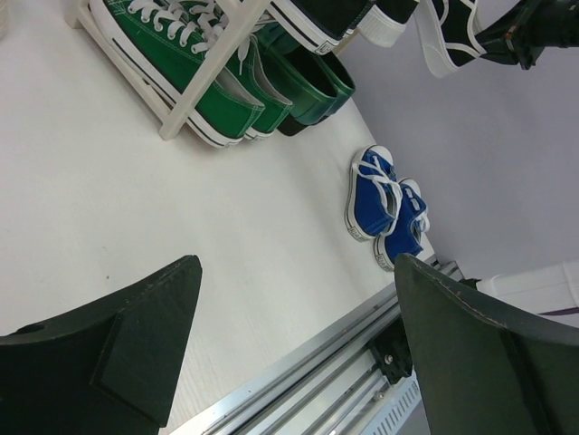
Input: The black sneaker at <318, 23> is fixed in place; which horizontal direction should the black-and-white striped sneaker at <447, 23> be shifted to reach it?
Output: left
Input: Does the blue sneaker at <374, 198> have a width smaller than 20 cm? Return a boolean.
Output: True
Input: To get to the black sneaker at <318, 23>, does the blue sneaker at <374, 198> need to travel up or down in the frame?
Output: up
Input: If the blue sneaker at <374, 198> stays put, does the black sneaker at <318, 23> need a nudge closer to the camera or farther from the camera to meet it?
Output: farther
